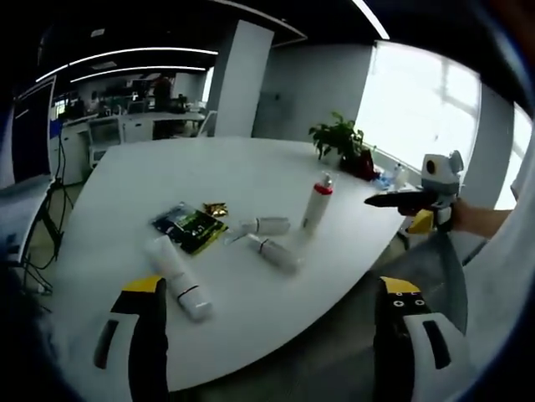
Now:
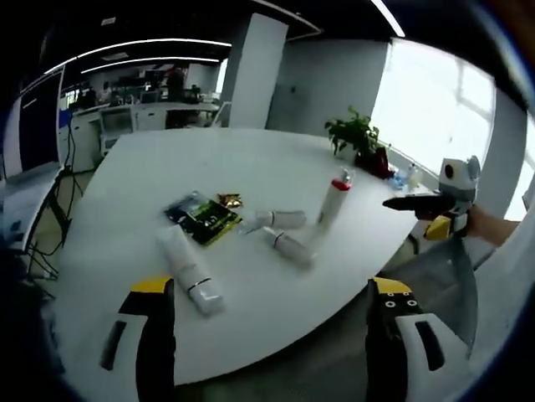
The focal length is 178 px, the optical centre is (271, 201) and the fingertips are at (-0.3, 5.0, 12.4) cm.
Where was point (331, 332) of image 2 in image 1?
[323, 333]
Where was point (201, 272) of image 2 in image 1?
[190, 280]
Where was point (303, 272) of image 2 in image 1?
[288, 277]
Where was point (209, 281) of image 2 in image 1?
[198, 288]
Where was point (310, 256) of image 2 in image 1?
[295, 261]
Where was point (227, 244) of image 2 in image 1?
[215, 253]
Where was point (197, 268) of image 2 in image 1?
[186, 276]
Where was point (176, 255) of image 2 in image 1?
[165, 265]
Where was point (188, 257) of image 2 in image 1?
[177, 266]
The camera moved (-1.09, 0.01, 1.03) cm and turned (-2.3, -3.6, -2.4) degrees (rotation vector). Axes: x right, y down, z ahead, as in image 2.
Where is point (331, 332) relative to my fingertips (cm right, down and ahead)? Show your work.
In image 1: (323, 333)
Lens distortion: too large to triangulate
Estimated depth ≈ 22.5 cm
Right of the camera ≈ 10.1 cm
Down from the camera ≈ 22.0 cm
From the fingertips = (right, down, depth) − fingertips = (10.1, 22.0, 22.5) − (-0.3, 5.0, 12.4) = (10.4, 17.0, 10.1) cm
Between the fingers? no
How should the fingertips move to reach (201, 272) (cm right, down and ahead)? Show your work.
In image 1: (190, 280)
Lens distortion: too large to triangulate
Estimated depth ≈ 23.6 cm
Right of the camera ≈ -10.4 cm
Down from the camera ≈ 10.7 cm
From the fingertips = (right, down, depth) − fingertips = (-10.4, 10.7, 23.6) − (-0.3, 5.0, 12.4) = (-10.1, 5.7, 11.2) cm
Between the fingers? no
